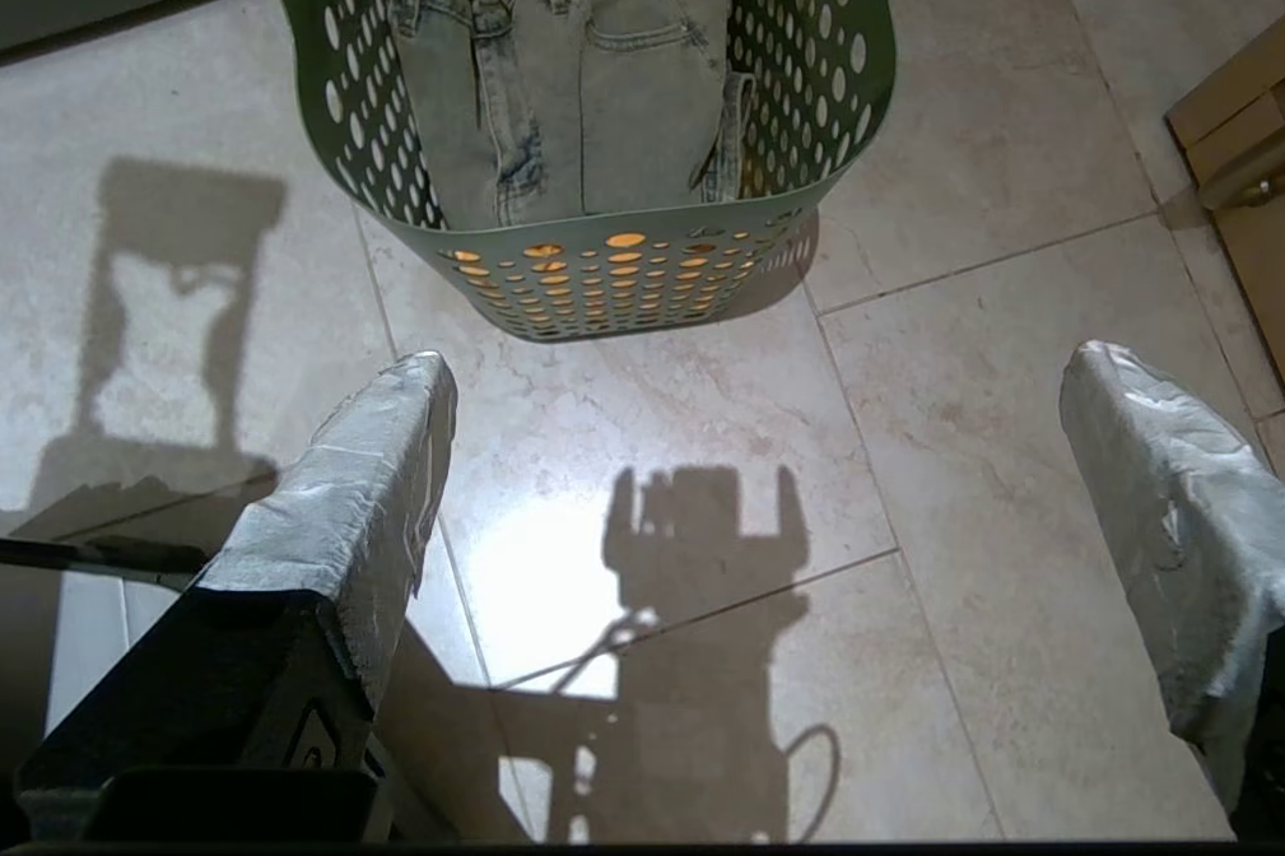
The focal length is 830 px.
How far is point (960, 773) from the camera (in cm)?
65.3
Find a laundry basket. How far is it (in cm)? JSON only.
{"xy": [646, 269], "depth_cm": 47.3}
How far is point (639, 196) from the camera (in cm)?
57.7
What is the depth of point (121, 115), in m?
0.689
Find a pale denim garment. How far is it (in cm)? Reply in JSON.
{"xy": [578, 93], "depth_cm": 56.1}
